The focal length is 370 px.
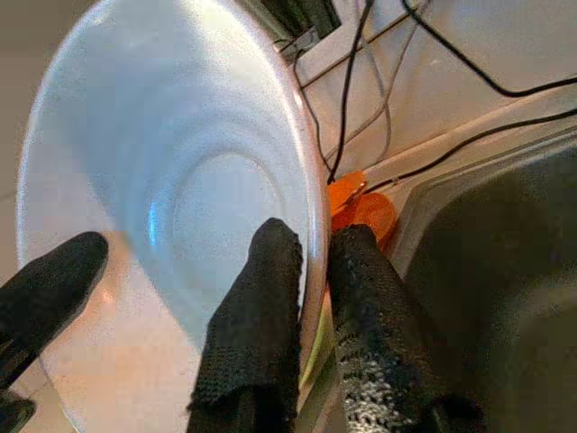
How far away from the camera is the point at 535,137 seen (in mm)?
421

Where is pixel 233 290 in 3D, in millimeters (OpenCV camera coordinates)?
(-11, 15, 70)

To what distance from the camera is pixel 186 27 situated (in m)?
0.12

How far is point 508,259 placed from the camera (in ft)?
1.33

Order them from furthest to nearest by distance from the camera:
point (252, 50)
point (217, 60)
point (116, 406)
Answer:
point (116, 406), point (217, 60), point (252, 50)

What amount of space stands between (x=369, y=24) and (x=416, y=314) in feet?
1.60

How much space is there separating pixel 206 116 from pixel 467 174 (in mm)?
381

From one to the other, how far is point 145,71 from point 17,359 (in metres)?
0.13

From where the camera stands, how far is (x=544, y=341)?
14.56 inches

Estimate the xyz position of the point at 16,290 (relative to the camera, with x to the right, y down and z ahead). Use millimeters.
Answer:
(-121, 35, 159)

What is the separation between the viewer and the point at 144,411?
15.3 cm

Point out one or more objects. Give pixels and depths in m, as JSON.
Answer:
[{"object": "bowl", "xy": [181, 180], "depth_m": 0.176}]

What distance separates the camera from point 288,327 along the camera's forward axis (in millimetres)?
63

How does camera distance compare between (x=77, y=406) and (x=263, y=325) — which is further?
(x=77, y=406)

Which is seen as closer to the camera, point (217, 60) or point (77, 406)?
point (217, 60)

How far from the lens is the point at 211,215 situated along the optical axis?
0.541 ft

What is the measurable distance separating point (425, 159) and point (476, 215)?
0.14 meters

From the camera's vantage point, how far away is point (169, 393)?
0.512 feet
